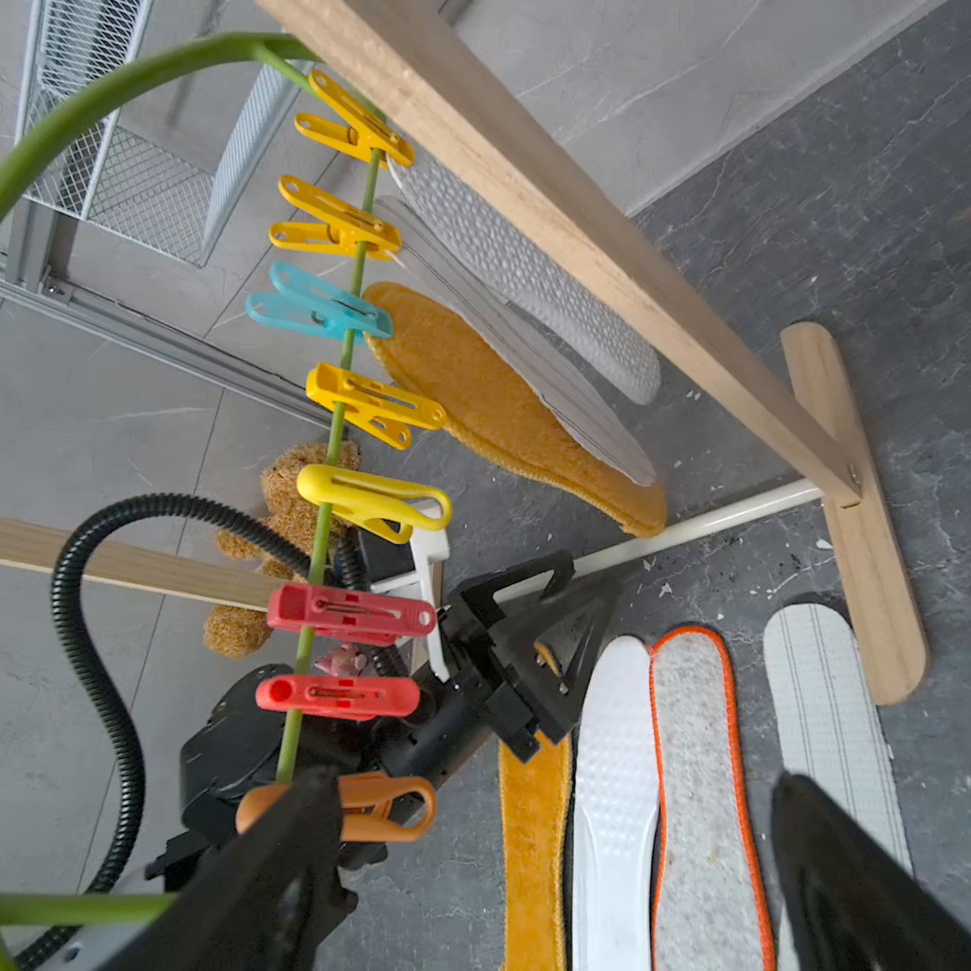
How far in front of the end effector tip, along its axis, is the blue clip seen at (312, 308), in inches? 6 inches or so.
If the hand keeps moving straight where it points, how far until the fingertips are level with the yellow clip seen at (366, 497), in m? 0.12 metres in the pointing direction.
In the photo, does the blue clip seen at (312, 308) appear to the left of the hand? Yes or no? Yes
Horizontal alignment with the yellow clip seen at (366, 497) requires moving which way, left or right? Easy: left.
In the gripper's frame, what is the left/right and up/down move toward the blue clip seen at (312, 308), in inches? The gripper should go 4 inches to the left and 2 inches up.
